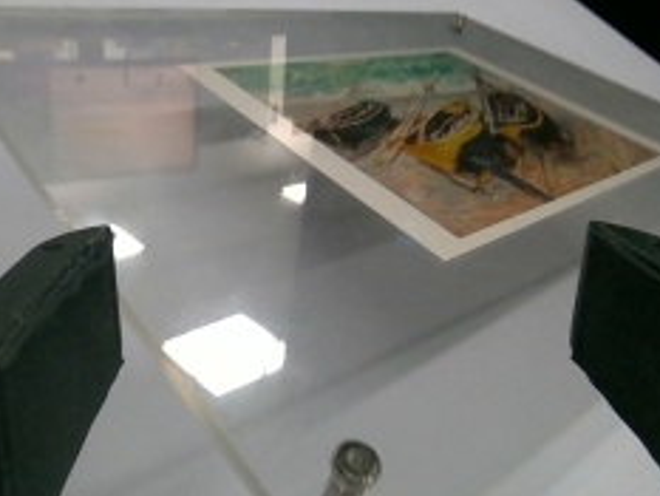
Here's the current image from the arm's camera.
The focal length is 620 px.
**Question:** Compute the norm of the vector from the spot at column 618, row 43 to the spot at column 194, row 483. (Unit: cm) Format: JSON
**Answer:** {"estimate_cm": 54.9}

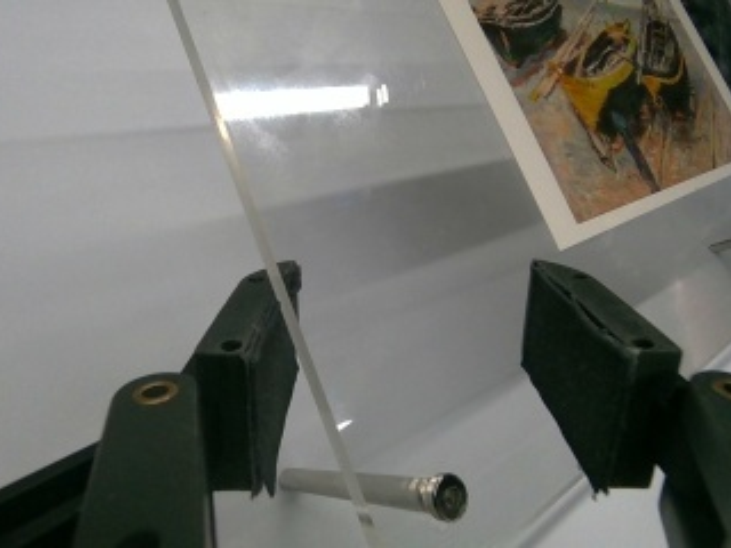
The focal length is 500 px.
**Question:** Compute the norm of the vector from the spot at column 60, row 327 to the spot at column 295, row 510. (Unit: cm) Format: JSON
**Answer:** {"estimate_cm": 8.9}

